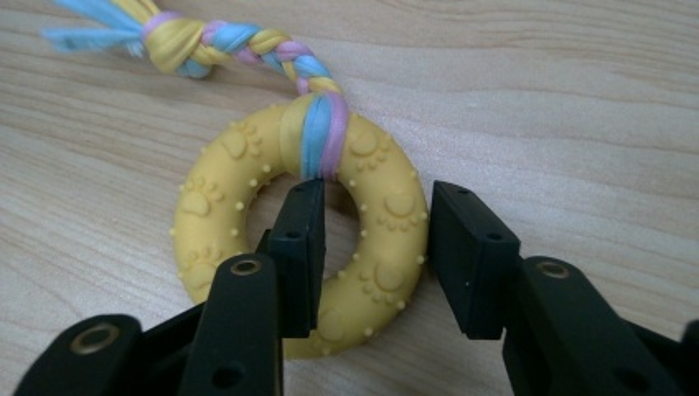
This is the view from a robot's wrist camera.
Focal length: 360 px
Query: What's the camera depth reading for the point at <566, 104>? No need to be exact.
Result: Close to 120mm.
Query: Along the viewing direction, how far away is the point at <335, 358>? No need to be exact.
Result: Roughly 104mm.
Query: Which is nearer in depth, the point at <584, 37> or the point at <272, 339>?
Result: The closer one is the point at <272, 339>.
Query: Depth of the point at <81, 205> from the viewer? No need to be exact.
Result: Estimated at 114mm.
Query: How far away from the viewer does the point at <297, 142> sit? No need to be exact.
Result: 94mm or so.
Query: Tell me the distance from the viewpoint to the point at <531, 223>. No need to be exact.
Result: Approximately 112mm.
